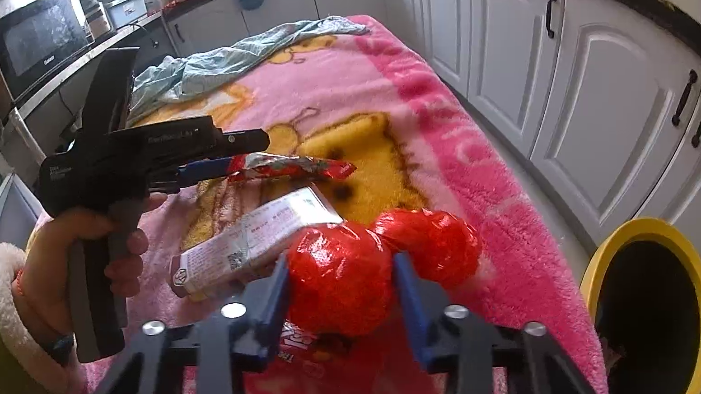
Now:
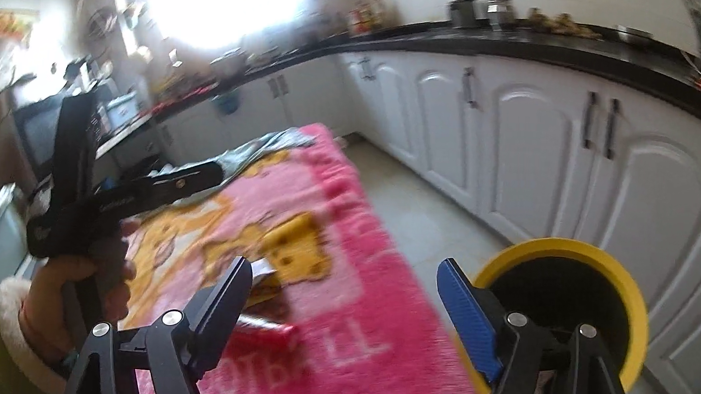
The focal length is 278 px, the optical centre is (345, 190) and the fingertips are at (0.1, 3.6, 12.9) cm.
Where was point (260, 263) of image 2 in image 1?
[305, 197]
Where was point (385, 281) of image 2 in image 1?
[525, 255]
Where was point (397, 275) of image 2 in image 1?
[539, 245]
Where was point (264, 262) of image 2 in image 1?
[311, 195]
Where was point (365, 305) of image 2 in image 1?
[500, 296]
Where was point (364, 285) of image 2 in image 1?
[493, 257]
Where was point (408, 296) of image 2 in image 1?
[560, 286]
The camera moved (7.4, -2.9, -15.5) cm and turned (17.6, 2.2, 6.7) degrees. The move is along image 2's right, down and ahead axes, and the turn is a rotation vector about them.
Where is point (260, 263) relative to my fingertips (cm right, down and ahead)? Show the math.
Match in image 1: (305, 197)
Lens distortion: too large to triangulate
Depth ≈ 31.8 cm
Right of the camera ≈ -10.3 cm
Down from the camera ≈ 8.9 cm
Offset = (right, down, depth) - fingertips = (-10.3, 8.9, 31.8) - (0.1, 3.6, 12.9) = (-10.4, 5.3, 18.9) cm
Between the fingers? no
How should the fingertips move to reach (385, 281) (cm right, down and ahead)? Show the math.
Match in image 1: (525, 255)
Lens distortion: too large to triangulate
Depth ≈ 29.2 cm
Right of the camera ≈ 4.5 cm
Down from the camera ≈ 10.1 cm
Offset = (right, down, depth) - fingertips = (4.5, 10.1, 29.2) - (0.1, 3.6, 12.9) = (4.4, 6.5, 16.3) cm
Between the fingers? no
